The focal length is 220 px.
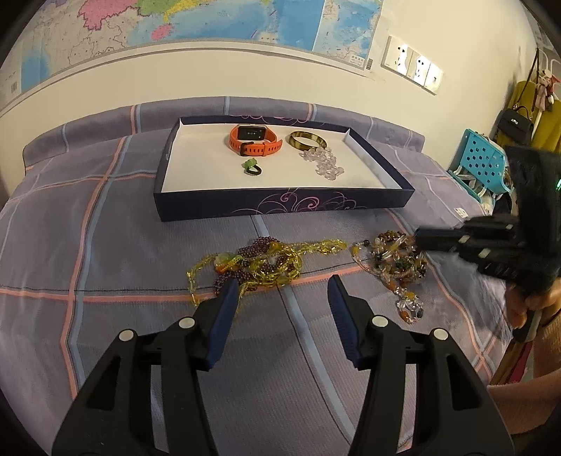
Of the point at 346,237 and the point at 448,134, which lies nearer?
the point at 346,237

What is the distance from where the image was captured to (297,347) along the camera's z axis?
0.123m

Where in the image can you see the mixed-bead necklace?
(393, 259)

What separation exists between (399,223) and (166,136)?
0.343 meters

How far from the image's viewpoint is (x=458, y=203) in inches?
12.88

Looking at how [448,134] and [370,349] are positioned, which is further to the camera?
[448,134]

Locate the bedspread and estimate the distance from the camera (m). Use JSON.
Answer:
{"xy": [105, 245], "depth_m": 0.136}

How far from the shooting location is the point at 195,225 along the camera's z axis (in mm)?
175

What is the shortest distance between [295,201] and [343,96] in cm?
35.2

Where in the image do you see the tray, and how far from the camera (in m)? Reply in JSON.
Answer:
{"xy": [281, 207], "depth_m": 0.200}

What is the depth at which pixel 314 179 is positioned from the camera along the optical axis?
0.845 feet

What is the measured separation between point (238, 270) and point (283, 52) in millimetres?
380

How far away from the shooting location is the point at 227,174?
0.229m

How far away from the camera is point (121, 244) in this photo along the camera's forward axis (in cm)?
14.3

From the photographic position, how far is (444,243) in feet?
0.488

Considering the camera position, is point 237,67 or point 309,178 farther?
point 237,67

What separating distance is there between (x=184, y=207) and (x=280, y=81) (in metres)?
0.322

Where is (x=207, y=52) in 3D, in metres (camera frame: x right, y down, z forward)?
(-0.127, -0.294, 0.259)

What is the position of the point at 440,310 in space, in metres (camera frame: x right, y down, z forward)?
(0.153, 0.082, 0.155)

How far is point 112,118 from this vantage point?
0.829 ft
